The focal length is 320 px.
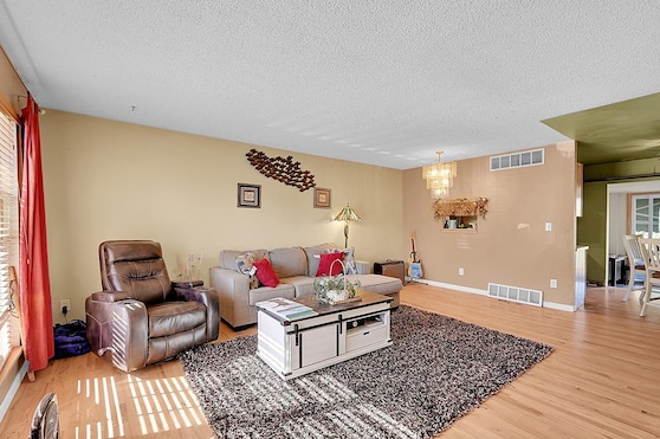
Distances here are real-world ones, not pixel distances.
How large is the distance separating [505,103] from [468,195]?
2762 mm

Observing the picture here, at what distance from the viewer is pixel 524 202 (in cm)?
484

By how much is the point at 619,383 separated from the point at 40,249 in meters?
4.64

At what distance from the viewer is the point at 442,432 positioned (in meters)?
1.81

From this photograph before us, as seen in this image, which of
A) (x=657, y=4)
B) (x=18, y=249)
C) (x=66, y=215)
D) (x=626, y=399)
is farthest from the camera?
(x=66, y=215)

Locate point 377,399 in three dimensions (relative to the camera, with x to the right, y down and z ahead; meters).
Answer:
(0.33, 1.24, 2.13)

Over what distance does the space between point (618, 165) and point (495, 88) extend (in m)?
5.20

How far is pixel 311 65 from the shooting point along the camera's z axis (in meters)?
2.36

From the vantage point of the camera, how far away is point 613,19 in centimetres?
178

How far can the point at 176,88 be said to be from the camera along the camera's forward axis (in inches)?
108

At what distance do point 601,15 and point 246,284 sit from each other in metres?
3.56

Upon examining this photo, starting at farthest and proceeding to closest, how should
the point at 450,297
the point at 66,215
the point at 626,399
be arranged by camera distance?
the point at 450,297 → the point at 66,215 → the point at 626,399

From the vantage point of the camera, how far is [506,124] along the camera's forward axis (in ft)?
12.0

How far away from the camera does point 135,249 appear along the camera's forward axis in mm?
3239

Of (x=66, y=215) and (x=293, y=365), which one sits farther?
(x=66, y=215)

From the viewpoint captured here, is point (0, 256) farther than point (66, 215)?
No

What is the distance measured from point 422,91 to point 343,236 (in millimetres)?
3370

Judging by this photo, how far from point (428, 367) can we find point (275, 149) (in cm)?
364

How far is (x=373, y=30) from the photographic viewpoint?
1925 millimetres

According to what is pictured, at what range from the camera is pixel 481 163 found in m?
5.39

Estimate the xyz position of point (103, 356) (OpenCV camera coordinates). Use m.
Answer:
(-2.02, 1.23, 2.82)

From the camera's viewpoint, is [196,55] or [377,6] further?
[196,55]

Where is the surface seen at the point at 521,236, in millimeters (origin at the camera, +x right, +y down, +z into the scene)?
(2996, 267, 4875)
